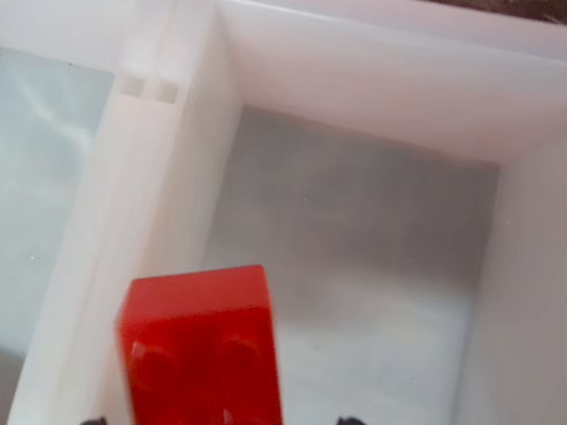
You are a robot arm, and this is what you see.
Q1. How much farther off is the surface at (x=454, y=178) than the surface at (x=504, y=298) (metres)? Answer in a sentence.
A1. The depth of the surface at (x=454, y=178) exceeds that of the surface at (x=504, y=298) by 0.025 m.

Q2. How much farther off is the surface at (x=240, y=251) than the surface at (x=409, y=97) (metres)? Answer in a sentence.
A2. The depth of the surface at (x=240, y=251) exceeds that of the surface at (x=409, y=97) by 0.036 m.

Q3. Which is nearer to us in this shot, the surface at (x=478, y=106) or the surface at (x=17, y=325)? Answer in a sentence.
A3. For the surface at (x=478, y=106) versus the surface at (x=17, y=325), closer to the camera is the surface at (x=478, y=106).

Q4. camera to the surface at (x=69, y=134) distance pls
Answer in metres. Answer in a sentence.
A4. Measured from the camera, the surface at (x=69, y=134) is 0.196 m away.

Q5. What is the distance between the surface at (x=504, y=298) and the surface at (x=454, y=178), measured point to point (metres)? Answer in a sentence.
A5. The segment joining the surface at (x=504, y=298) and the surface at (x=454, y=178) has a length of 0.045 m.

Q6. how far is it the surface at (x=478, y=106) to the surface at (x=240, y=251)
Answer in metres. Answer in a sentence.
A6. Measured point to point, the surface at (x=478, y=106) and the surface at (x=240, y=251) are 0.093 m apart.

